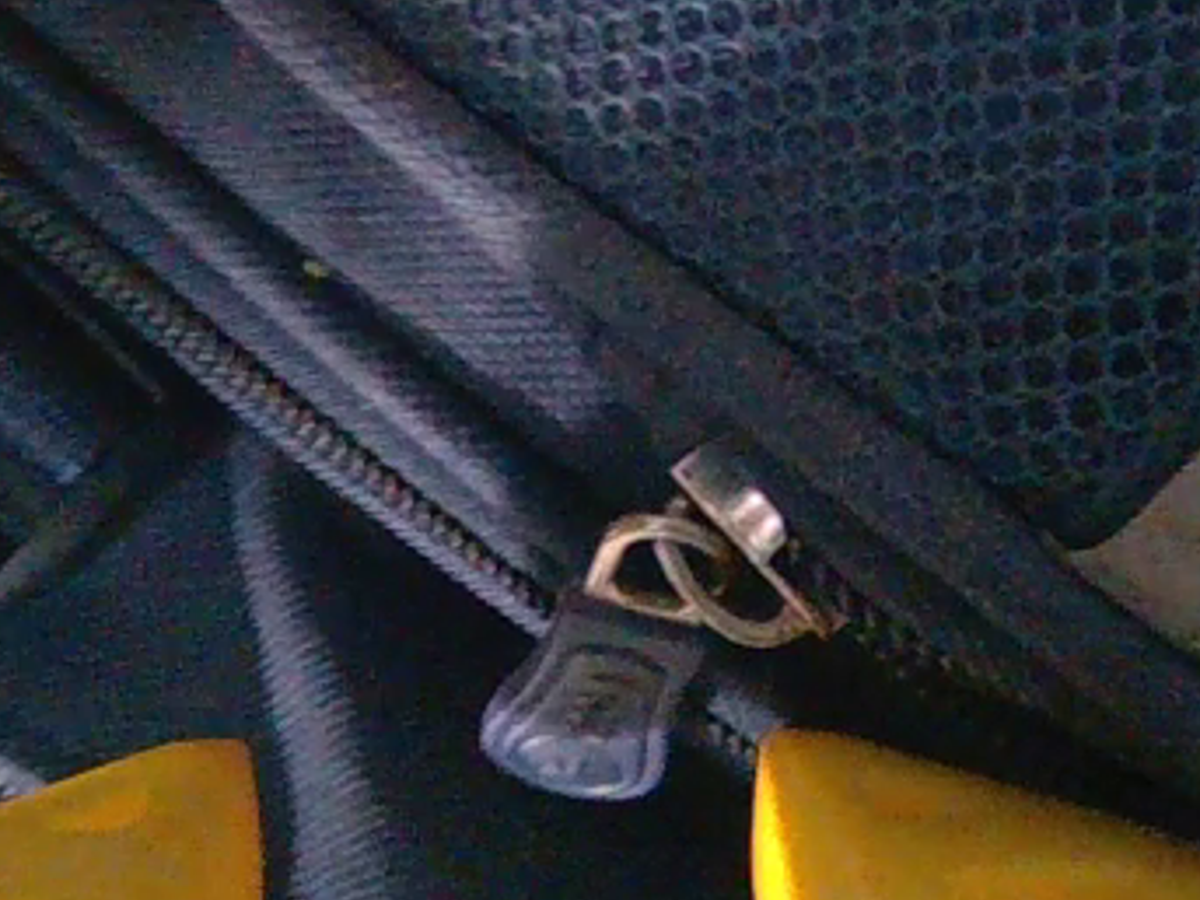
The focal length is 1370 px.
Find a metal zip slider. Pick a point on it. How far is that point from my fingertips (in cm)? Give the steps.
Where the fingertips would meet: pixel (510, 810), depth ≈ 9.3 cm
Metal zip slider: pixel (579, 719), depth ≈ 8.7 cm
Forward = object depth - fingertip depth = 8.7 - 9.3 = -0.6 cm
Right of the fingertips ≈ 0.4 cm
Down from the fingertips ≈ -0.8 cm
Total distance = √(forward² + right² + down²) = √((-0.6)² + 0.4² + (-0.8)²) = 1.1 cm
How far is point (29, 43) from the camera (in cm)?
9.5
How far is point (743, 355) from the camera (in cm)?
8.2
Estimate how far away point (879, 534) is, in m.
0.081
